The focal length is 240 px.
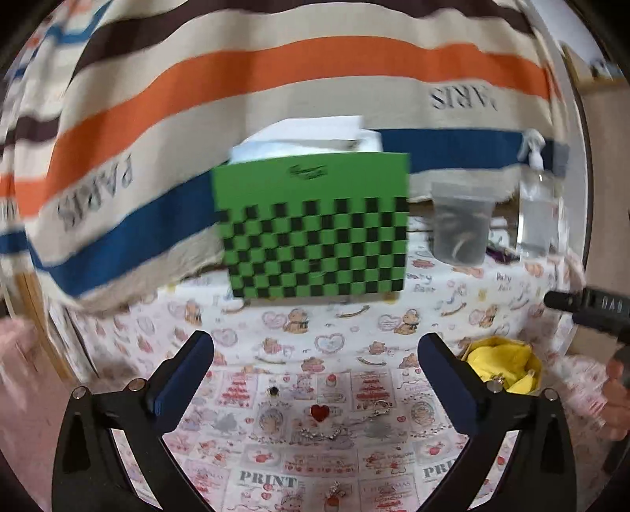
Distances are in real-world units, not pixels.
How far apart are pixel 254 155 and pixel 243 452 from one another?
1.008ft

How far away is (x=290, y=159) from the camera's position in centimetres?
19.0

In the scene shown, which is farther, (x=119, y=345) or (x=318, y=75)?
(x=119, y=345)

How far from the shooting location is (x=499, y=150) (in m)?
0.27

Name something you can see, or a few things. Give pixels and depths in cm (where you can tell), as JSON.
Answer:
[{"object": "frosted cup", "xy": [461, 227], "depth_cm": 26.0}, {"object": "green checkered box", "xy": [315, 232], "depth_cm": 21.3}, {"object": "sparkly chain", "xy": [332, 435]}, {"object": "dark stud", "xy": [272, 391], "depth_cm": 28.0}, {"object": "ring", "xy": [380, 408]}, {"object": "red heart", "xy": [319, 412], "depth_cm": 24.5}]

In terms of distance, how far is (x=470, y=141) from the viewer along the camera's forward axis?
273 millimetres

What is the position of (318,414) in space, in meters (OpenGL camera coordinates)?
(0.006, -0.176, -0.242)

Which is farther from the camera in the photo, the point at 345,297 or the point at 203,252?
the point at 203,252

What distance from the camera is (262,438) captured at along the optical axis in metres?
0.21

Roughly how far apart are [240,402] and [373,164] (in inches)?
12.19

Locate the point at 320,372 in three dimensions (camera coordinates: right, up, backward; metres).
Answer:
(0.009, -0.147, -0.302)

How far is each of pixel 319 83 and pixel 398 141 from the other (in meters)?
0.13

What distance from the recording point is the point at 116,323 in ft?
0.96

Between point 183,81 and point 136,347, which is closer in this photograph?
point 183,81

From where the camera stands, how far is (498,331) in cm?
27.8

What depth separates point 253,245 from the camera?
21.9 centimetres

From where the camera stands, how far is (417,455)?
0.17 meters

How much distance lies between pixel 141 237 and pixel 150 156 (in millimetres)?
94
